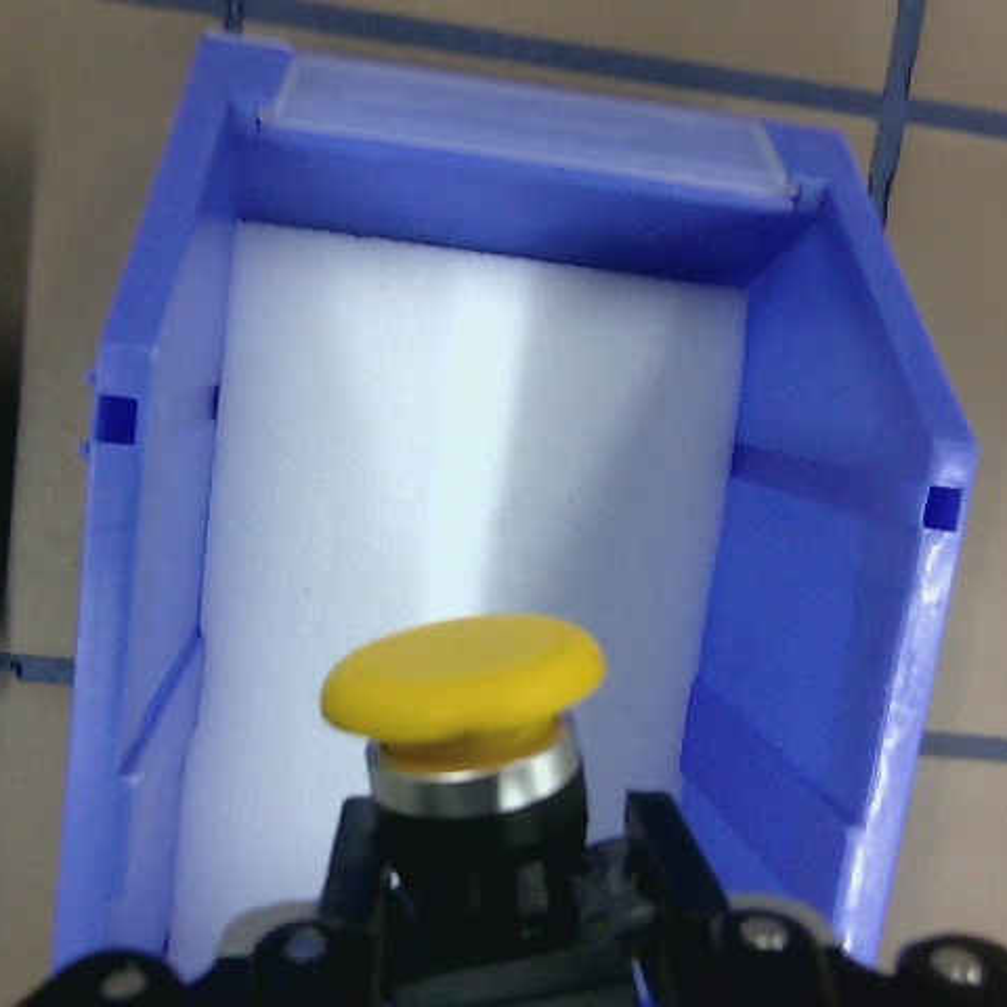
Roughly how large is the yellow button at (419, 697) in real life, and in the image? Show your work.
Physical size ~ 4.2 cm
Edge pixels: (321, 706), (601, 681)
Size in pixels = sqrt((601 - 321)**2 + (706 - 681)**2) = 281 px
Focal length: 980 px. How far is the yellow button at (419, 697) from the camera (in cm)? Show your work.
Depth = focal length * physical size / size in pixels = 980 * 4.2 / 281 = 14.6 cm
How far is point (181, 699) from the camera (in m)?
0.29
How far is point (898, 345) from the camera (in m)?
0.25
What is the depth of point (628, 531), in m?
0.34
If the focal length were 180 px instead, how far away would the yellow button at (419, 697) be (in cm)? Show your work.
Depth = focal length * physical size / size in pixels = 180 * 4.2 / 281 = 2.7 cm
